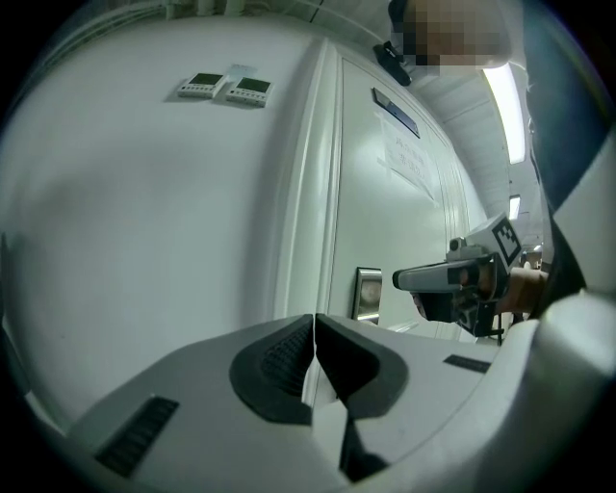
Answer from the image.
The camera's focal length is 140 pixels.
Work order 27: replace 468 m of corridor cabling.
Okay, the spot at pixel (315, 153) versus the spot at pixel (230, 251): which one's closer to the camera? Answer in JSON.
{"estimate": "spot at pixel (230, 251)"}

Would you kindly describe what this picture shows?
A fisheye view past a gripper with dark fingertips shows a pale wall with two small control panels, a closed light-coloured door, and a person at the right beside another handheld device.

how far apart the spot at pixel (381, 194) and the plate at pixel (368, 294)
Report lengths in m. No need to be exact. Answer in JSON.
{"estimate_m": 0.25}

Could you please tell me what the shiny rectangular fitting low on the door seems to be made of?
Shiny metal, it seems

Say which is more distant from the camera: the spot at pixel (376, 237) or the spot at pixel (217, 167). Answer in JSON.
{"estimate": "spot at pixel (376, 237)"}

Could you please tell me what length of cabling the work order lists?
468 m

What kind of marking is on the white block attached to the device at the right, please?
A black-and-white square marker pattern

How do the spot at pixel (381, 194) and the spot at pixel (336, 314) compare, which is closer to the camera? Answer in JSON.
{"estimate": "spot at pixel (336, 314)"}

